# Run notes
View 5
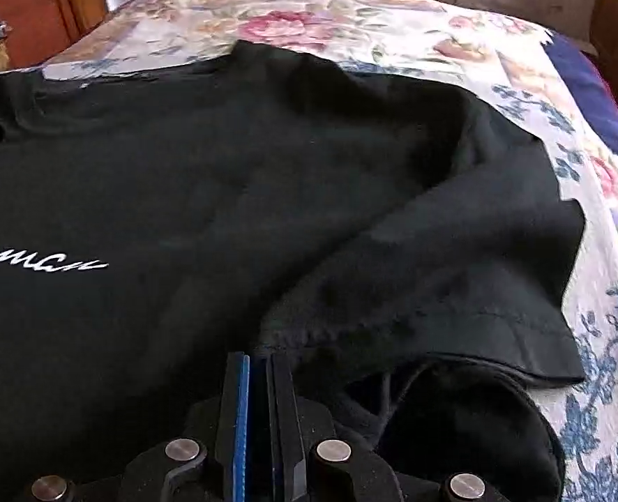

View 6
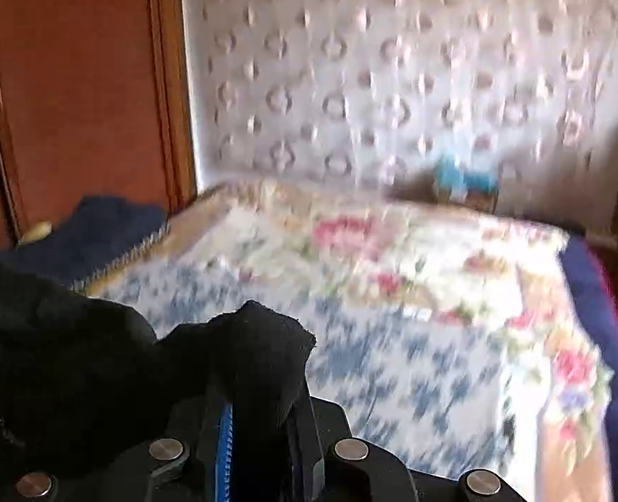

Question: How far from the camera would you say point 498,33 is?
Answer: 1.754 m

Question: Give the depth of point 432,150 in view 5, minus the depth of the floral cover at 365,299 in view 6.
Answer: -0.388 m

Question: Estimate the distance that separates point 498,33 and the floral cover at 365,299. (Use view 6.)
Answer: 1.808 m

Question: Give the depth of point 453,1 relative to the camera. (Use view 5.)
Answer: 1.454 m

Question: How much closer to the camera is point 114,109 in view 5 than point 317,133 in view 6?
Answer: 2.006 m

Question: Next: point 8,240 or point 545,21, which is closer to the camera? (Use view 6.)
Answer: Point 8,240

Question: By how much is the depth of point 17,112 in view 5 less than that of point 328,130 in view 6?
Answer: 1.975 m

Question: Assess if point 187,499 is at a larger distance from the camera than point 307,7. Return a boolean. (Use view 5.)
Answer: False

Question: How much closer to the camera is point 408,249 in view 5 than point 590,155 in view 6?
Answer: 1.681 m

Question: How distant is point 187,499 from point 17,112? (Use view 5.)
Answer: 0.276 m

